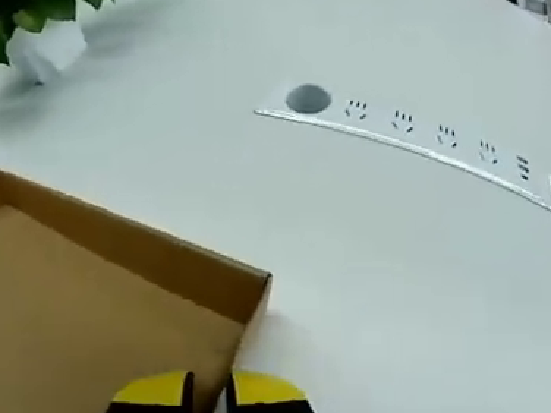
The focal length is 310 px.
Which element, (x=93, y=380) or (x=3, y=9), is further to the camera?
(x=3, y=9)

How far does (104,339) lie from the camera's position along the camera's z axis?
0.460 feet

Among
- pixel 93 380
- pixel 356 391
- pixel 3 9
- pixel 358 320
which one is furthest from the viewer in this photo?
pixel 3 9

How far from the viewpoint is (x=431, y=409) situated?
5.41 inches

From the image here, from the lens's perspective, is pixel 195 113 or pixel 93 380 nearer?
pixel 93 380

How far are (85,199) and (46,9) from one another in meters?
0.313

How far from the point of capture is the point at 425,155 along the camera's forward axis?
22.8 centimetres

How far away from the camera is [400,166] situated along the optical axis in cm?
22.4

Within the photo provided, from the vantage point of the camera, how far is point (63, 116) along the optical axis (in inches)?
12.86

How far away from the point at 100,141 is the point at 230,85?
14.9cm

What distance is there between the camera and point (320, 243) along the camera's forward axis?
199 millimetres

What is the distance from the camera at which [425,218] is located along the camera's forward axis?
0.658 feet

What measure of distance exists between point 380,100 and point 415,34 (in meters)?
0.167

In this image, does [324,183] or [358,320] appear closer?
[358,320]

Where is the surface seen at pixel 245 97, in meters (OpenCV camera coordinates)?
(-0.025, -0.105, 0.283)

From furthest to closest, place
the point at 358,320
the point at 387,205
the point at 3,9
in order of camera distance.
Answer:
the point at 3,9, the point at 387,205, the point at 358,320

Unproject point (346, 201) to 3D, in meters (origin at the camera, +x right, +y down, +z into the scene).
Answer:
(0.050, -0.004, 0.214)

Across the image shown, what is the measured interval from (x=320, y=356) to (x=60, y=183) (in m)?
0.287

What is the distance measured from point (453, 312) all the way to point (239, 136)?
0.691 feet

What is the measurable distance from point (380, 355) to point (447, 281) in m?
0.066

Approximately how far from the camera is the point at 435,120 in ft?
0.809

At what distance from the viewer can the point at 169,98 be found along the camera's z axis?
300mm

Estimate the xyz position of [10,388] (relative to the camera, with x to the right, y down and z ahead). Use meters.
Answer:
(-0.139, 0.099, 0.098)
